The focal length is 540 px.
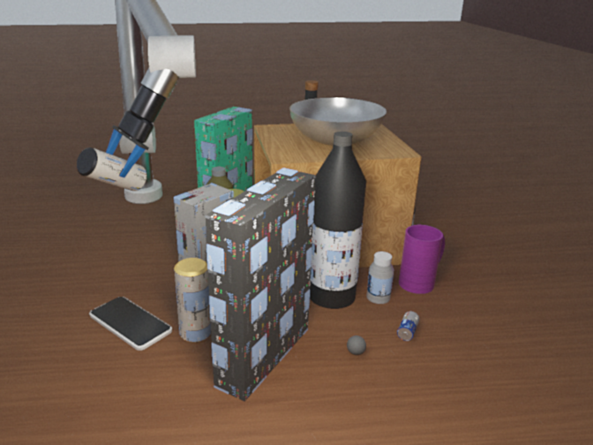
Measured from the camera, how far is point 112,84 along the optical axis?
2.610m

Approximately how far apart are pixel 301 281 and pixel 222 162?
55.7cm

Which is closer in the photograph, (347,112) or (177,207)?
(177,207)

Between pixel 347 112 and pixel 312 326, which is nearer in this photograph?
pixel 312 326

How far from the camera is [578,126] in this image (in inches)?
81.77

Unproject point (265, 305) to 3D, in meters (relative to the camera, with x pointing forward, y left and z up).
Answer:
(0.743, 0.044, -0.114)

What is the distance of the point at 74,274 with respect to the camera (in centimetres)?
104.3

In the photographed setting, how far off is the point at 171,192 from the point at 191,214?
0.472 metres

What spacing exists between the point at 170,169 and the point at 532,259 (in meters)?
0.993

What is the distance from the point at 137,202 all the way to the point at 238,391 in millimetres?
731

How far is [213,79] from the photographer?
2740mm

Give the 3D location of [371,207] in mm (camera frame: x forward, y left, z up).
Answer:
(1047, -143, 30)

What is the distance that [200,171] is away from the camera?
1312mm

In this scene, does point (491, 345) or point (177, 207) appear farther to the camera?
point (177, 207)

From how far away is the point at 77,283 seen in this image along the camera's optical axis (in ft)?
3.320

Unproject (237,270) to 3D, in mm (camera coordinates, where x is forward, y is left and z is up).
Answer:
(666, 74, -60)

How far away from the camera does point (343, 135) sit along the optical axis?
865 millimetres

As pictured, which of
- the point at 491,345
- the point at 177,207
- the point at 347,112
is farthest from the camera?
the point at 347,112

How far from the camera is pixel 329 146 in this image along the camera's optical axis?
1.071 m

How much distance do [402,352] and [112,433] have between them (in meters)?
0.454

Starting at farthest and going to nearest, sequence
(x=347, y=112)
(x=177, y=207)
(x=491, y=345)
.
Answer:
(x=347, y=112)
(x=177, y=207)
(x=491, y=345)

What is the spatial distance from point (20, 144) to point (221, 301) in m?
1.388

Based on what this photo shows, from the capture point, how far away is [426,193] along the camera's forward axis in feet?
4.791
